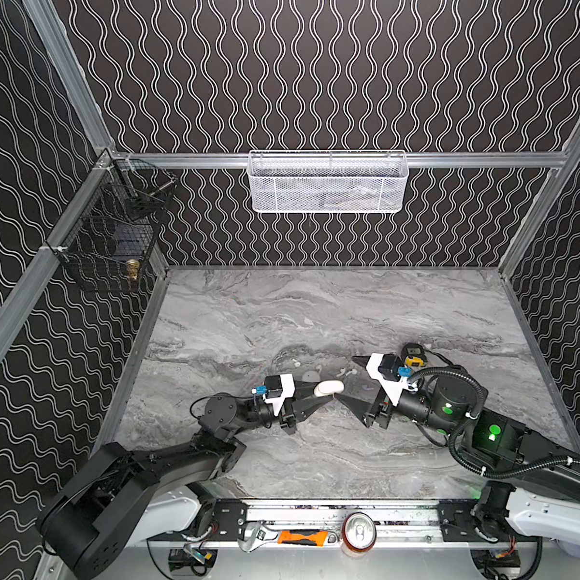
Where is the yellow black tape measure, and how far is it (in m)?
(414, 355), 0.997 m
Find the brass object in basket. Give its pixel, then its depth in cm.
(131, 264), 83.9 cm
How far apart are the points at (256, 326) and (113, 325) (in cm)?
38.5
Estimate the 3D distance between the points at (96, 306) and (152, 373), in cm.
22.5
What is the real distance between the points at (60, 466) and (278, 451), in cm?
47.0
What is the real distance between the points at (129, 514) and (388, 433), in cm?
61.0
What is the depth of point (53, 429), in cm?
75.9
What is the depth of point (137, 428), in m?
0.891
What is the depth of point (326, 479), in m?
0.817
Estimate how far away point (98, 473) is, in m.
0.453
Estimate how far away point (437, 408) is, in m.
0.534
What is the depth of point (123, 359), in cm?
104.2
